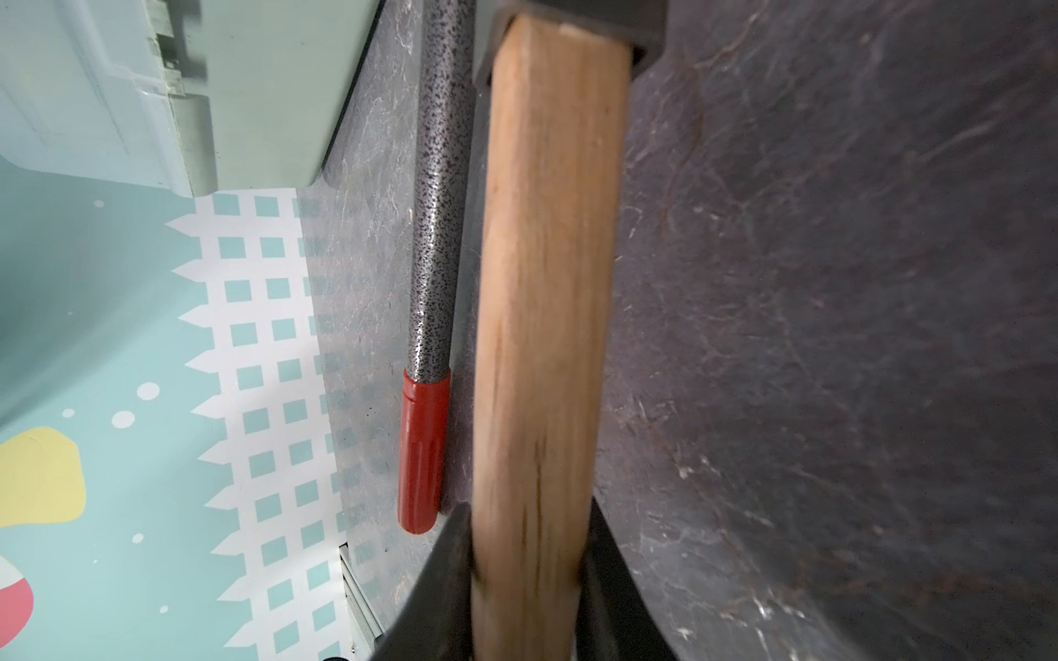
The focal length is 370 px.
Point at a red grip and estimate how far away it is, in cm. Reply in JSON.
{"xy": [424, 411], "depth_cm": 19.7}
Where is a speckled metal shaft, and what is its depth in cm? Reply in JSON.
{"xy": [446, 92], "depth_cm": 13.9}
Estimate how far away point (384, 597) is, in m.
0.392
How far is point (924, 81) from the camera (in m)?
0.063
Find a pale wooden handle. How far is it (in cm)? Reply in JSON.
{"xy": [560, 72], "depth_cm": 5.7}
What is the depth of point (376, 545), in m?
0.395
